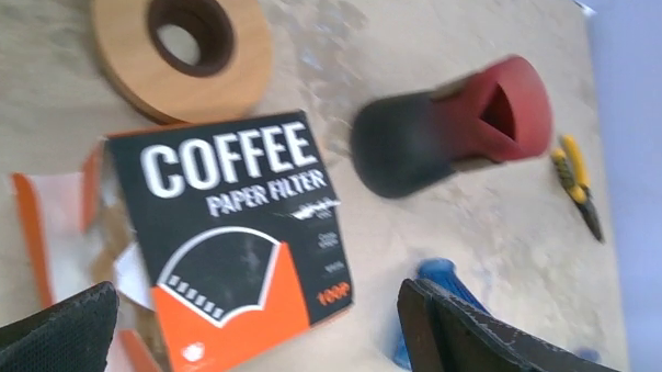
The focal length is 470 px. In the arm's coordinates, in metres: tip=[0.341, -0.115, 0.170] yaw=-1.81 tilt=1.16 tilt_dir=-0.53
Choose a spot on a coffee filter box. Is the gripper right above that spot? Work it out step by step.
Coffee filter box: at (241, 229)
Going straight down, the gripper lands at: (156, 297)
Error right in the picture ≈ 0.046 m
Error up in the picture ≈ 0.039 m
Picture right, in the arm's axes = (cos(yaw), sin(yaw)) = (cos(-1.81), sin(-1.81)) = (-0.237, -0.972)
Picture up, in the arm's axes = (-sin(yaw), cos(yaw)) = (0.972, -0.237)
Move = error right × picture right + error up × picture up = 0.046 × (-0.237, -0.972) + 0.039 × (0.972, -0.237) = (0.027, -0.054) m
Goal = tip + move = (0.341, -0.115) + (0.027, -0.054) = (0.368, -0.169) m
Length of the move = √(0.027² + (-0.054)²) = 0.060 m
Lined up (within 0.02 m)? 0.060 ≥ 0.02, so no
